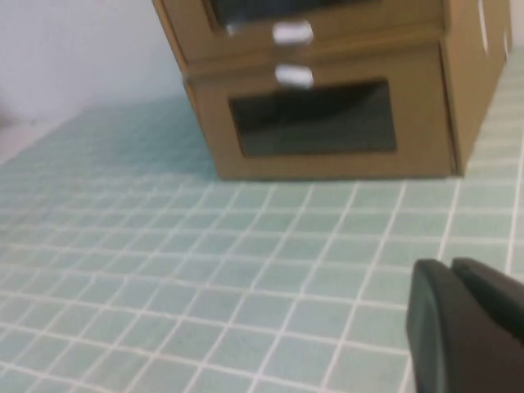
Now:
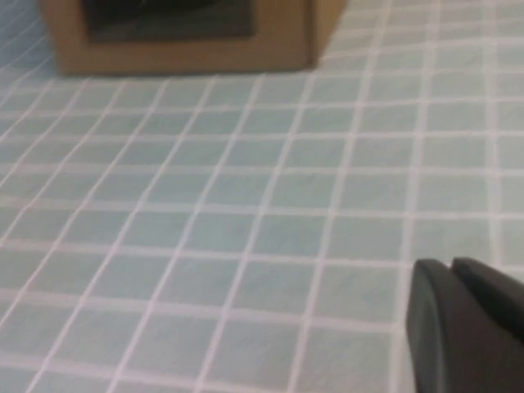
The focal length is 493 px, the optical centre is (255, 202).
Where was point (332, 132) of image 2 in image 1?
[485, 236]
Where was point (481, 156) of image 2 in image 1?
out of view
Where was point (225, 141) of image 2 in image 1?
[378, 237]
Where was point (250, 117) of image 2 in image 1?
[398, 219]
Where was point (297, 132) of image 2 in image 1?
[448, 234]
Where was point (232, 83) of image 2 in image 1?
[376, 187]
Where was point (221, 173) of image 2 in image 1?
[374, 270]
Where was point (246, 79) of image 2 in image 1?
[390, 184]
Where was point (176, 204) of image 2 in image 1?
[332, 297]
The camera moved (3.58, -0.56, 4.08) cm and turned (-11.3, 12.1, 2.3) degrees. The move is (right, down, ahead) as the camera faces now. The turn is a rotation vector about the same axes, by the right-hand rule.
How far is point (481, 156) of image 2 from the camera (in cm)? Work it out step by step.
In image 1: out of view, so can't triangulate
Estimated depth ~ 34.1 cm
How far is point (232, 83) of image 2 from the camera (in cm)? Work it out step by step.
In image 1: (376, 187)
Lens distortion: small
Corrected for the turn = (376, 187) rotated by (11.3, -12.1, -2.3) degrees = (268, 87)
Shift in x = 268 - 232 = 36 px
Pixels from centre = 268 - 255 = 13 px
Depth = (focal length * move right - pixels from centre * move ahead) / shift = (493 * 3.58 - 13 * 4.08) / 36 = (1764.94 - 53.04) / 36 = 1711.9 / 36 = 47.6 cm
